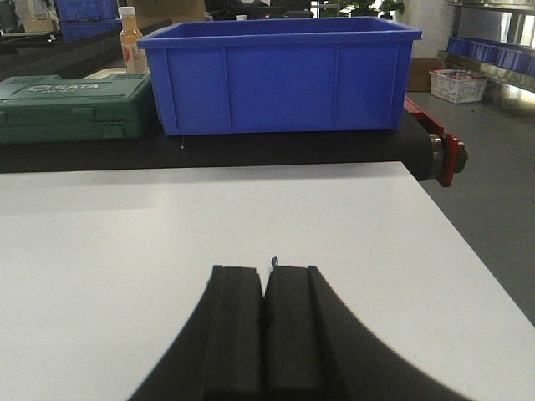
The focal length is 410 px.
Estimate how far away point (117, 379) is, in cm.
34.3
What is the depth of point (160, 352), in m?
0.367
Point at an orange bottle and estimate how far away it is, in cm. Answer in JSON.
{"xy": [135, 56], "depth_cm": 116.2}
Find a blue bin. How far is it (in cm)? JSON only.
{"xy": [307, 74], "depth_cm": 71.7}
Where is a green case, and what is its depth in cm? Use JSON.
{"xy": [43, 108], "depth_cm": 73.7}
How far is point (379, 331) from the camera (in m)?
0.384
